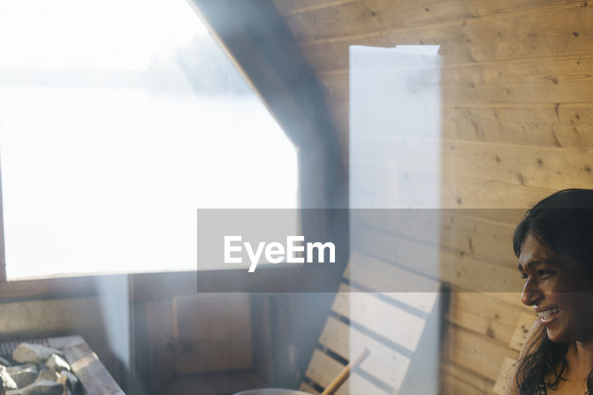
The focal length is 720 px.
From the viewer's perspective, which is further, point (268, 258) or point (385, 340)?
point (268, 258)

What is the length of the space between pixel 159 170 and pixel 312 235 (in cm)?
52

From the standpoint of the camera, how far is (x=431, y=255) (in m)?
1.78

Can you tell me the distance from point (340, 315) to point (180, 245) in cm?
53

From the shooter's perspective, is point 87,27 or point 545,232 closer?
point 545,232

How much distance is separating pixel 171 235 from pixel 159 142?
27 centimetres

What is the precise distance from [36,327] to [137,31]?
34.1 inches

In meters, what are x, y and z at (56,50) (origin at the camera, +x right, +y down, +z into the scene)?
(-0.63, -0.38, 2.01)

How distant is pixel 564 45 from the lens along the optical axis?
1237 millimetres

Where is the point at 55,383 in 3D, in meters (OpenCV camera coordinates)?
(-0.53, 0.42, 1.64)

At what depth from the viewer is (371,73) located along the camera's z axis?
1873mm

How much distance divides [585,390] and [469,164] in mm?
734

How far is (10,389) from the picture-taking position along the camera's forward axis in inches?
62.3

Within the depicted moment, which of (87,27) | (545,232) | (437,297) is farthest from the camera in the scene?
(87,27)

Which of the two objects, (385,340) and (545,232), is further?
(385,340)

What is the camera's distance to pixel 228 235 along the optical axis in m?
2.28

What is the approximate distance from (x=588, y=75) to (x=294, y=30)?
3.47ft

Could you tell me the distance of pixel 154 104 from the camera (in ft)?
6.97

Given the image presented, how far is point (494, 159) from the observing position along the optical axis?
1.52 metres

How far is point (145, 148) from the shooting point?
2.11m

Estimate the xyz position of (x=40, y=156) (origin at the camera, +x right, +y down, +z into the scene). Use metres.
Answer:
(-0.67, -0.10, 1.99)

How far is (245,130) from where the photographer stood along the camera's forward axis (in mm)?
2234

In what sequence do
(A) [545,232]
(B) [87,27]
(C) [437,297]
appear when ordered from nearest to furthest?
(A) [545,232] → (C) [437,297] → (B) [87,27]
